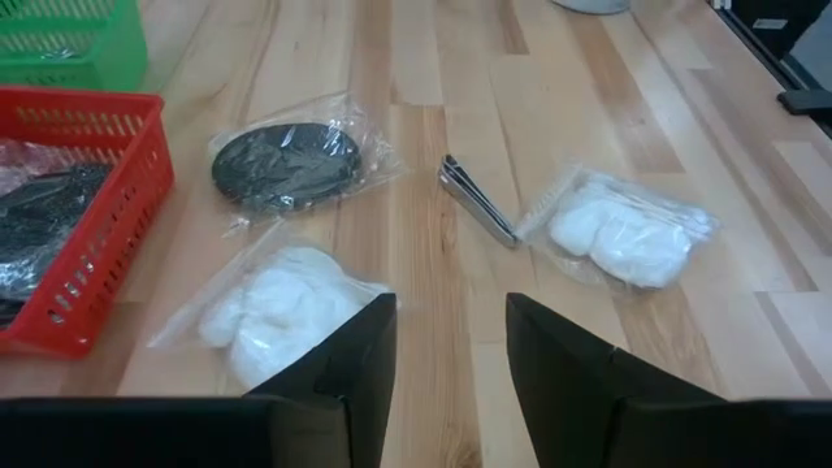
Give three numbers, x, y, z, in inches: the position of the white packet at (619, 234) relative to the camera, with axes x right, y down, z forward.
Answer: [4.7, -0.1, 9.8]
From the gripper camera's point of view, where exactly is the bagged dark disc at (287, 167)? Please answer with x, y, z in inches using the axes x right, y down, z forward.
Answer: [-3.5, -1.9, 11.2]
